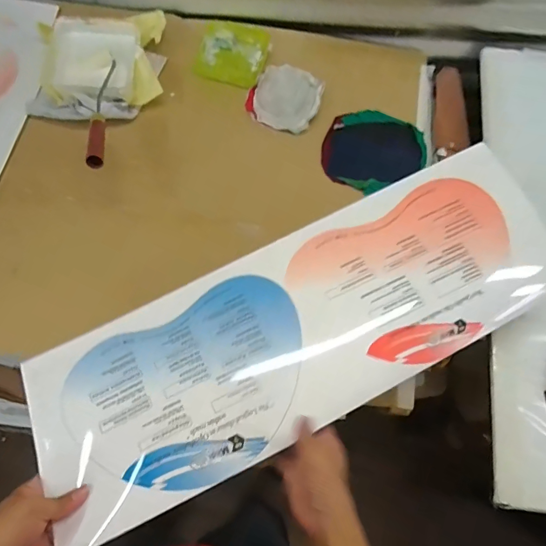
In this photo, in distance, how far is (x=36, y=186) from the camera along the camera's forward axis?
72.3 centimetres

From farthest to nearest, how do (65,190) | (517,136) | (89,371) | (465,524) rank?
1. (465,524)
2. (517,136)
3. (65,190)
4. (89,371)

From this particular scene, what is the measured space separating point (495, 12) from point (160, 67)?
699 mm

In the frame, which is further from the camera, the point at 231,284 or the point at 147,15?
the point at 147,15

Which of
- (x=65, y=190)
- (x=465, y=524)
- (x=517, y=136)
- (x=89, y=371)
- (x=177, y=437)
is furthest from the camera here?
(x=465, y=524)

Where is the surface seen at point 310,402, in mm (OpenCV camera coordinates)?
(44, 151, 462)

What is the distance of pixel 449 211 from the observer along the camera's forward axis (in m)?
0.552

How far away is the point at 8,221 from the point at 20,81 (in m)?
0.296

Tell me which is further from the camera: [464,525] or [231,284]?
[464,525]

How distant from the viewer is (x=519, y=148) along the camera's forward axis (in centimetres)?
79.0

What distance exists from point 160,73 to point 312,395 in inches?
27.30

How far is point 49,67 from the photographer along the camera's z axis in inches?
30.76

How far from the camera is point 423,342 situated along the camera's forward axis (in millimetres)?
496

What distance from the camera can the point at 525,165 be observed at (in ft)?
2.552

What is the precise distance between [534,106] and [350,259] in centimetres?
58.4

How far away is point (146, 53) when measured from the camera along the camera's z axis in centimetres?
83.4

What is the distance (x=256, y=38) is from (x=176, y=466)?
0.804 m

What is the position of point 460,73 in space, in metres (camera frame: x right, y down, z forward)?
(0.388, -0.409, 0.865)

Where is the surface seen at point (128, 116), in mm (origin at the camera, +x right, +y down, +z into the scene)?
(-269, -290, 785)

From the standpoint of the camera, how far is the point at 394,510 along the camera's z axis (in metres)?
1.185

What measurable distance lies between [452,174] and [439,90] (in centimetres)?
38.9

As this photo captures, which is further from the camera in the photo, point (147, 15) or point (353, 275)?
point (147, 15)

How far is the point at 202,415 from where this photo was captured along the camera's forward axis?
458 millimetres
